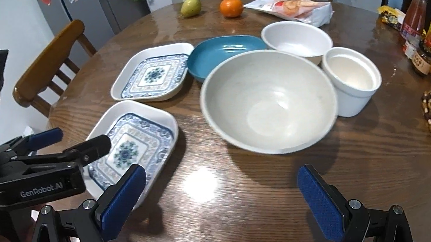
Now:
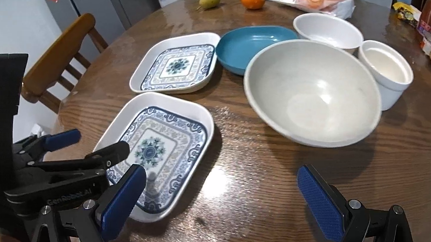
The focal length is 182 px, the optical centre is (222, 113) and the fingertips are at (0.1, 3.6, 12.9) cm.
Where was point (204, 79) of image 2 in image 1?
[175, 88]
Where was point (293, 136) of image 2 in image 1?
[239, 144]
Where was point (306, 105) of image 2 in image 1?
[266, 112]
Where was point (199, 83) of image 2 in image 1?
[171, 91]
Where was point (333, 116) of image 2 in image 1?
[291, 122]
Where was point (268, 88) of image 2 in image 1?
[227, 98]
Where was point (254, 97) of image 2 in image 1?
[208, 108]
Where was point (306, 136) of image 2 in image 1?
[258, 143]
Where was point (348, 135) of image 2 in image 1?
[301, 141]
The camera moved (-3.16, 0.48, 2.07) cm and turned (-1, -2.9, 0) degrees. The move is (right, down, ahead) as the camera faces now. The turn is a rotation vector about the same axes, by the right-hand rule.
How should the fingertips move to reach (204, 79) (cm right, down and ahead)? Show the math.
In image 1: (175, 88)
Lens distortion: too large to triangulate
Depth: about 23.8 cm
Right of the camera = (x - centre x) * depth / focal length = (204 - 222) * 23.8 / 182 = -2.4 cm
Down from the camera = (y - centre y) * depth / focal length = (79 - 113) * 23.8 / 182 = -4.4 cm
Offset = (right, down, depth) - fingertips = (-2.4, -4.4, 23.8) - (0.1, 3.6, 12.9) = (-2.5, -8.0, 10.9) cm
Would closing now pinch that exact spot? no
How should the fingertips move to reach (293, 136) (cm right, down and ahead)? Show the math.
In image 1: (239, 144)
Lens distortion: too large to triangulate
Depth: about 12.5 cm
Right of the camera: about 5.2 cm
Down from the camera: about 1.7 cm
Offset = (right, down, depth) - fingertips = (5.2, 1.7, 12.5) - (0.1, 3.6, 12.9) = (5.1, -1.9, -0.4) cm
Would closing now pinch that exact spot? no
